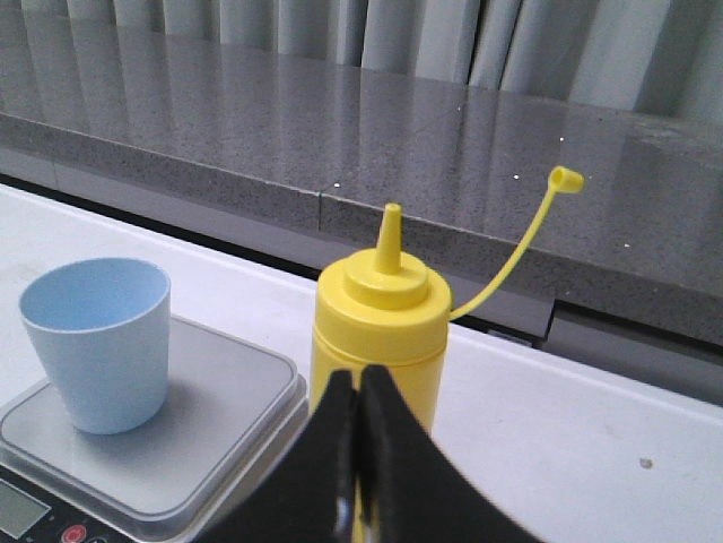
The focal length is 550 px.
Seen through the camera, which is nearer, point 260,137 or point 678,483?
point 678,483

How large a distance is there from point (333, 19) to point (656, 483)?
1.016 metres

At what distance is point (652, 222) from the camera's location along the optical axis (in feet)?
1.709

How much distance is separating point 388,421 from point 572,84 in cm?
108.3

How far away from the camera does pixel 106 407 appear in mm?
309

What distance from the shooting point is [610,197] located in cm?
57.4

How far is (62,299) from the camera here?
32.3cm

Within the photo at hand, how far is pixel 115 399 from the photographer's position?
307 mm

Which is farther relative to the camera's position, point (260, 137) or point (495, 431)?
point (260, 137)

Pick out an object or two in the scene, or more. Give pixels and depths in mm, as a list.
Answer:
- bottle [381,324]: 226 mm
- cup [98,338]: 279 mm

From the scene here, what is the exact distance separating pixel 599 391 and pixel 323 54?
0.942 meters

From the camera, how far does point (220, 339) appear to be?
41.2 cm

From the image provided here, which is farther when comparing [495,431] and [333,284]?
[495,431]

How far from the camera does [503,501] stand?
13.94 inches

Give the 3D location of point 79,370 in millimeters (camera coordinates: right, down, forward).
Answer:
(-144, 58, 290)

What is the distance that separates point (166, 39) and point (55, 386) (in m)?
1.056

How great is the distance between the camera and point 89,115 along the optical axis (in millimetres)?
673

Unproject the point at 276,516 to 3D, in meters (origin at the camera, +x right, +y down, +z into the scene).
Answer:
(-0.010, 0.030, 0.066)
